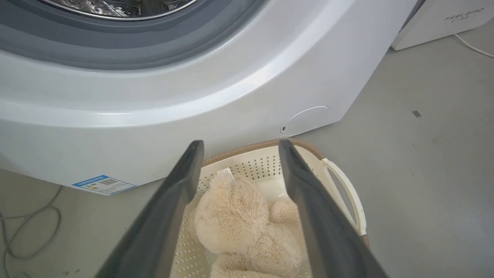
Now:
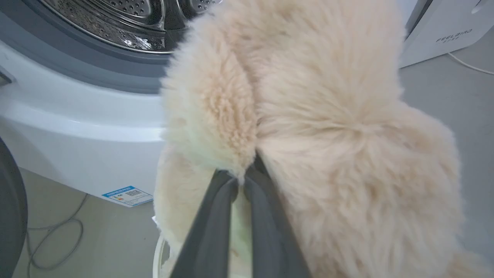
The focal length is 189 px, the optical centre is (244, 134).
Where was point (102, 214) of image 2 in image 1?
[79, 202]
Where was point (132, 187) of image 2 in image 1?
[105, 176]
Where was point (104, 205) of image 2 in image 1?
[82, 192]
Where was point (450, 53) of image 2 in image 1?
[456, 34]
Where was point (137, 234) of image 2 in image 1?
[117, 223]
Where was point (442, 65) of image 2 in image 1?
[446, 47]
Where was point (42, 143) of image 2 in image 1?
out of view
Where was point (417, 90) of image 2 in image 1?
[418, 74]
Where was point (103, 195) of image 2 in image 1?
[74, 185]
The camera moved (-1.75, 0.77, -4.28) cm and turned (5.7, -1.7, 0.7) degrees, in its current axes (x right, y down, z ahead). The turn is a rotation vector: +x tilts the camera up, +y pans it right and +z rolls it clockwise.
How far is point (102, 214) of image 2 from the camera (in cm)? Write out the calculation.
In image 1: (79, 202)
Lens distortion: too large to triangulate
Depth: about 52.5 cm
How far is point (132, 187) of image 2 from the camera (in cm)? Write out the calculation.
In image 1: (105, 176)
Lens distortion: small
With the camera's turn undone = (105, 176) rotated by (-5.7, 1.7, -0.7) degrees = (110, 197)
Parallax in x = 110 - 132 = -22 px
Pixels from centre = 110 - 244 = -134 px
Depth = (focal length * move right - pixels from centre * move ahead) / parallax = (189 * (-1.75) - (-134) * (-4.28)) / (-22) = (-330.75 - 573.52) / (-22) = -904.27 / (-22) = 41.1 cm
